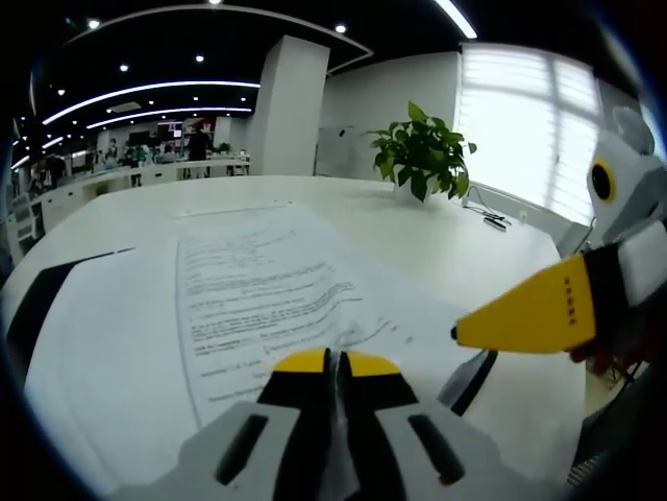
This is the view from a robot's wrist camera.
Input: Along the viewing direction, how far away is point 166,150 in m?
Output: About 3.1 meters.
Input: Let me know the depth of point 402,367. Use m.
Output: About 0.1 meters.
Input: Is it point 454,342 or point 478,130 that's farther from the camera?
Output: Point 478,130.
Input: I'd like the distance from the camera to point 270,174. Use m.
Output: About 2.6 meters.
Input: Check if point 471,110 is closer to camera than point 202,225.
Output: No.
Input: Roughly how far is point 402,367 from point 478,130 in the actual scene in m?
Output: About 2.5 meters.
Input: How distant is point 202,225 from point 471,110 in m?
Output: About 2.6 meters.
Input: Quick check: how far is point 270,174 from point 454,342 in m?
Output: About 2.8 meters.
